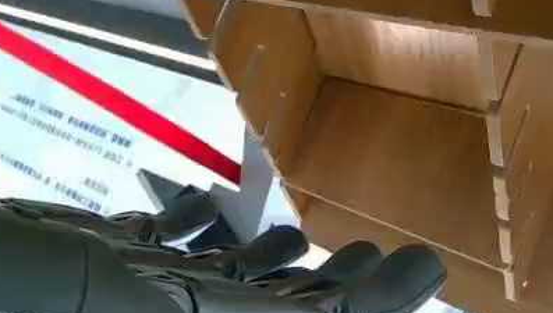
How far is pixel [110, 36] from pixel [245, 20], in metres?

3.965 metres

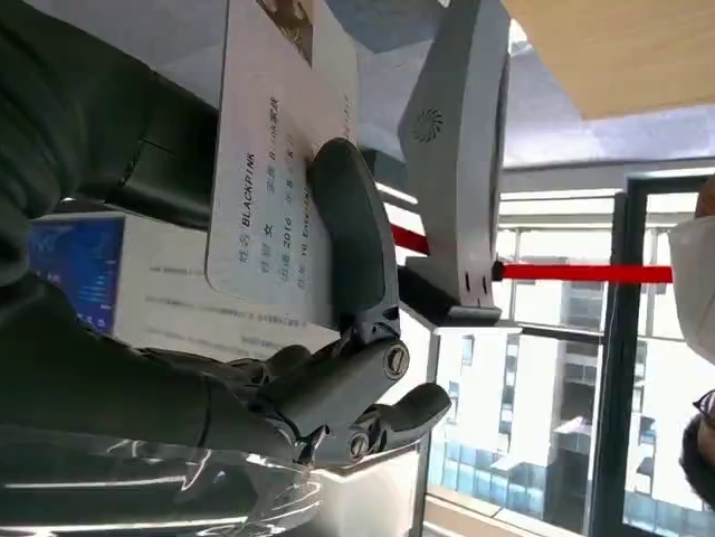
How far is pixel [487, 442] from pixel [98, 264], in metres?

4.140 metres

